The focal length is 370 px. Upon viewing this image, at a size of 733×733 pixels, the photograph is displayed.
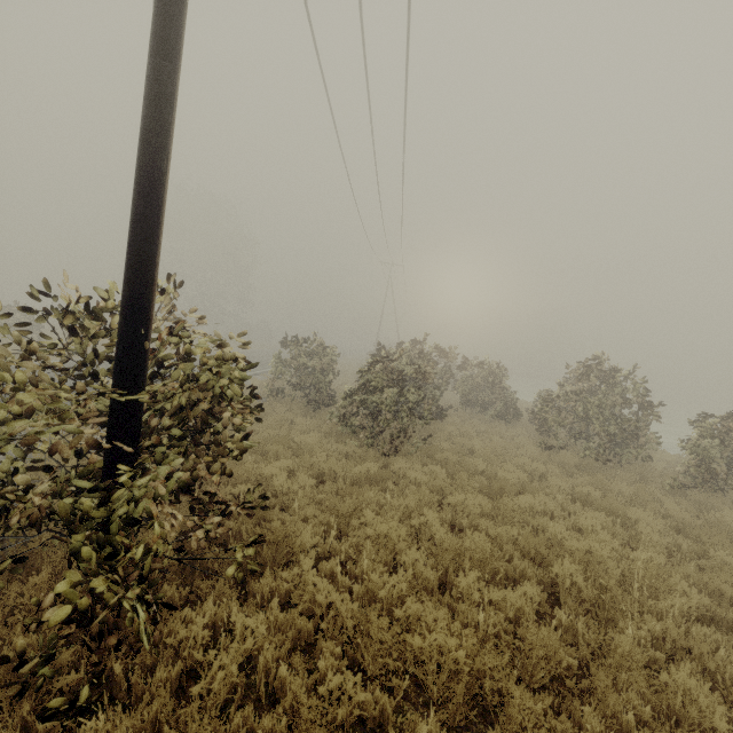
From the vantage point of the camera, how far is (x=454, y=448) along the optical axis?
11711 mm

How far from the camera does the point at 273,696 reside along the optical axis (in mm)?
3514

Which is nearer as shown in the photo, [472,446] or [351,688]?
[351,688]

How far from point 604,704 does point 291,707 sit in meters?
2.94

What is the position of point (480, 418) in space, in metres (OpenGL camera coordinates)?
(5.30, -2.42, -17.03)

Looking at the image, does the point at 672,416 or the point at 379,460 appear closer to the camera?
the point at 379,460

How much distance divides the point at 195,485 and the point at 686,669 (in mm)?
5620

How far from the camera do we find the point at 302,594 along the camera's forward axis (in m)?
4.75

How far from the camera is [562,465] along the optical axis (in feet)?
37.5

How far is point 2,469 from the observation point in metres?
3.66

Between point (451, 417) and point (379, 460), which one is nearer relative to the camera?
point (379, 460)

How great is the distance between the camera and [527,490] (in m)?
8.96

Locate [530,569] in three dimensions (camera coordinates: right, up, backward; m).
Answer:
(2.57, -3.18, -5.73)

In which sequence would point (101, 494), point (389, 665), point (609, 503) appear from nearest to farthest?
point (101, 494) < point (389, 665) < point (609, 503)

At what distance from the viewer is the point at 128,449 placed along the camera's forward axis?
10.7ft

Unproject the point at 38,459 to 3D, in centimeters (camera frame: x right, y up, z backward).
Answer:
(-388, -110, -433)

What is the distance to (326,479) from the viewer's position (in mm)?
8133

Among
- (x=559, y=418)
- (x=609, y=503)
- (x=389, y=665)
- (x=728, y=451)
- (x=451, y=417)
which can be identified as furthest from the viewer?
(x=451, y=417)

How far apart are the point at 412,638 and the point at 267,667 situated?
58.3 inches

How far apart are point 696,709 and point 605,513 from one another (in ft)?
16.5

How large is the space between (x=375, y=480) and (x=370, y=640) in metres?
4.37

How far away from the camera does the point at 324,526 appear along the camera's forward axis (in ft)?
20.8
